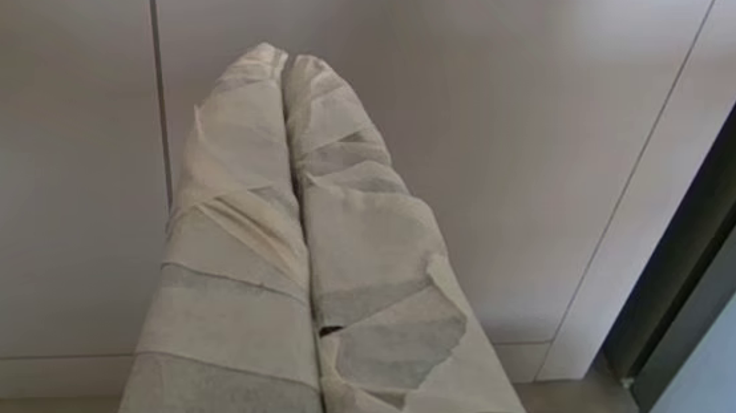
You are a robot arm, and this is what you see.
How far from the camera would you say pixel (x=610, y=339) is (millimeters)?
1221 mm

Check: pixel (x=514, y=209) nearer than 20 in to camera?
no

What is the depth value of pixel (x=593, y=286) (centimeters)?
107.1 cm

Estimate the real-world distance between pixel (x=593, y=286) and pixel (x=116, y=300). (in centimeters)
54.3 cm

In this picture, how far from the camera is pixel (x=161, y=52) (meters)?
0.692 m

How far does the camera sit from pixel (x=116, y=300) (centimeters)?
94.9 cm

